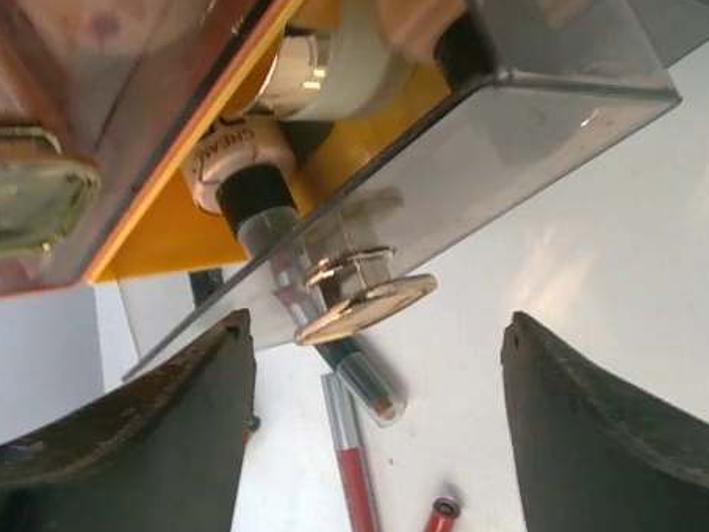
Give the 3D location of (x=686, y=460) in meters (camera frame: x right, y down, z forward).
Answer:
(0.036, 0.021, 0.072)

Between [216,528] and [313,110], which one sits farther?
[313,110]

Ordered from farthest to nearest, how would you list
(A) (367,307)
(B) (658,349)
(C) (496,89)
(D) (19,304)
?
(D) (19,304), (B) (658,349), (A) (367,307), (C) (496,89)

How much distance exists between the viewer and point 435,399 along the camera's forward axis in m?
0.312

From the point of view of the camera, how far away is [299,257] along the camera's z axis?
155 millimetres

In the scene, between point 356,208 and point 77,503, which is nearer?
point 77,503

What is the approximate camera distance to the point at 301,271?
0.161 m

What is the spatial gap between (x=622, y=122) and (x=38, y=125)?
11.2 cm

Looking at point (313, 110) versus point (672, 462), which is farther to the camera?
point (313, 110)

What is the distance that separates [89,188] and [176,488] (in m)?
0.062

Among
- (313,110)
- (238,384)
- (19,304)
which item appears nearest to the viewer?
(238,384)

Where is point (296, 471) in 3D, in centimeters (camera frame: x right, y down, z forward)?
(-3.4, 12.4, 41.1)

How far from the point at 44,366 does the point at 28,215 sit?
1.993ft

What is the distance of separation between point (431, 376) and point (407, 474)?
0.186ft

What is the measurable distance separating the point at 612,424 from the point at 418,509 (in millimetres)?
264

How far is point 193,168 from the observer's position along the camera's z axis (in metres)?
0.217

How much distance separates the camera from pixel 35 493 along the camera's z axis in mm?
57

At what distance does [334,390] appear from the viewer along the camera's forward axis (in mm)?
355

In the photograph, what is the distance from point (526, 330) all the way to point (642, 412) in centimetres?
4.2

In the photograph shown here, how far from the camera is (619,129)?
5.34 inches

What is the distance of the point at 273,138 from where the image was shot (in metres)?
0.220

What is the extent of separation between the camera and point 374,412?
327 mm

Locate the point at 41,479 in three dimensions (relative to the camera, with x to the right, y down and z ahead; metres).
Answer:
(-0.029, 0.020, 0.064)
